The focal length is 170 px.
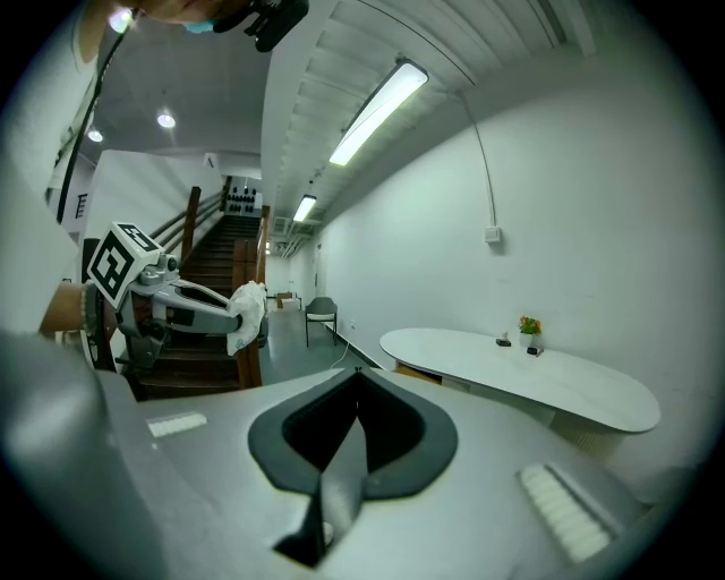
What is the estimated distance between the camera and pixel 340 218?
2954 millimetres

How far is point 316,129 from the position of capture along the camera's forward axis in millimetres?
1440

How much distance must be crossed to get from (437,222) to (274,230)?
4.49m

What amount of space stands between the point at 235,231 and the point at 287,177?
237.8 cm

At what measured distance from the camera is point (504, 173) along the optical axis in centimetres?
72.5

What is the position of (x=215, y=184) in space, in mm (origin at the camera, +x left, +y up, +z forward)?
(3845, 2668, 3305)

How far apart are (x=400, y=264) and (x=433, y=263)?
0.38 m

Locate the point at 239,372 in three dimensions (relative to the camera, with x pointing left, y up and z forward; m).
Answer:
(0.887, -0.634, 1.013)

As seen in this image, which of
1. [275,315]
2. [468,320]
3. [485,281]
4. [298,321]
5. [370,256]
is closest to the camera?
[485,281]

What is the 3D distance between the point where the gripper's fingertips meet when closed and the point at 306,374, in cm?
196.7

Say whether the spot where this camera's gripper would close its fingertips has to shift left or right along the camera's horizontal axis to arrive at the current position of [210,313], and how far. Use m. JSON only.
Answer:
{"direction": "left", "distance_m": 0.151}

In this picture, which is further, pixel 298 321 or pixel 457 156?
pixel 298 321

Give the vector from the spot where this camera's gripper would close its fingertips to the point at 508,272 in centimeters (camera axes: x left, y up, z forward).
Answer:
(-80.7, 12.2, 66.2)

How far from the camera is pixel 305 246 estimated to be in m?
4.86

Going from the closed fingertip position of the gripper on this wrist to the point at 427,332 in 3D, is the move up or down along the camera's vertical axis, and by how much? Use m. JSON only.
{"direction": "down", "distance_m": 0.234}

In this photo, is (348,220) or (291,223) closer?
(348,220)

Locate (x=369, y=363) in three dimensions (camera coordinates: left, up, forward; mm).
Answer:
(-100, -953, 1982)

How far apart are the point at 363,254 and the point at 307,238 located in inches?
121.93

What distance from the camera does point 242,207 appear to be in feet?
14.39

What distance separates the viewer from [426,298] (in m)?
1.29

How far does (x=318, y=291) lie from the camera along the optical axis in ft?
13.09

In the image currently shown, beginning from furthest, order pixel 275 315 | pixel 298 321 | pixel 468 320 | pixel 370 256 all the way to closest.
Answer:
pixel 275 315
pixel 298 321
pixel 370 256
pixel 468 320

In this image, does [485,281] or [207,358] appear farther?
[207,358]

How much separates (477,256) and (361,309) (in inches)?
59.99

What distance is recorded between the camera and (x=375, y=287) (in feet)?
6.31

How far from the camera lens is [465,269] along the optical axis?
3.311ft

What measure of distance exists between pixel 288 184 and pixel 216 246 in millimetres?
2114
